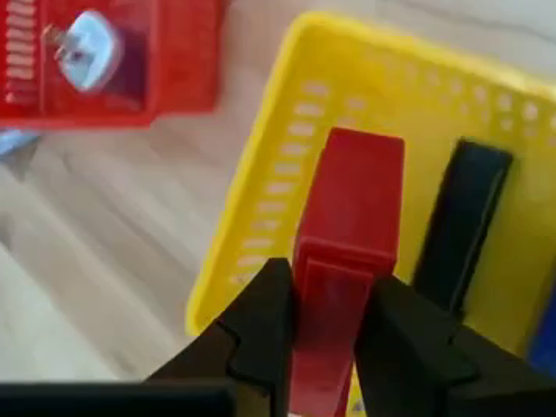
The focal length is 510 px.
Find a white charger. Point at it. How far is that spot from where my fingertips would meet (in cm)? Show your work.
Where the fingertips would meet: at (324, 280), depth ≈ 10.9 cm
White charger: at (88, 52), depth ≈ 21.8 cm
Forward = object depth - fingertip depth = 21.8 - 10.9 = 10.9 cm
Right of the fingertips ≈ -9.2 cm
Down from the fingertips ≈ -8.0 cm
Distance = √(forward² + right² + down²) = √(10.9² + (-9.2)² + (-8.0)²) = 16.4 cm
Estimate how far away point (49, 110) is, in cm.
28.8
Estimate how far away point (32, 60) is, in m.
0.286
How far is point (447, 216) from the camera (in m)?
0.149
